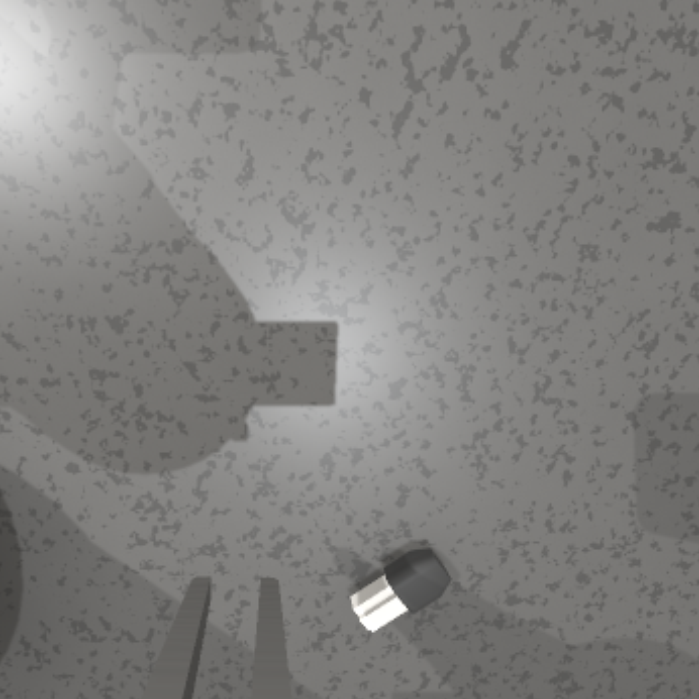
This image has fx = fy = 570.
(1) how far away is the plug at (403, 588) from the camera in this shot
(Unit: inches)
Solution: Approximately 7.2 inches
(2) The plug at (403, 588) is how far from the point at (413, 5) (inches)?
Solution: Approximately 6.6 inches
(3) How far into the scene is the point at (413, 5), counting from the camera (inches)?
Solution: Approximately 6.2 inches
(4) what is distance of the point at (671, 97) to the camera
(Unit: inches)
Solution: Approximately 6.8 inches
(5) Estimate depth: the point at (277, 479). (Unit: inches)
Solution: Approximately 7.1 inches
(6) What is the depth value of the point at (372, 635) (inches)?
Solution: Approximately 7.8 inches
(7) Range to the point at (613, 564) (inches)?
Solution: Approximately 8.1 inches
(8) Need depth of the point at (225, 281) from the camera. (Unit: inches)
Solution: Approximately 6.5 inches
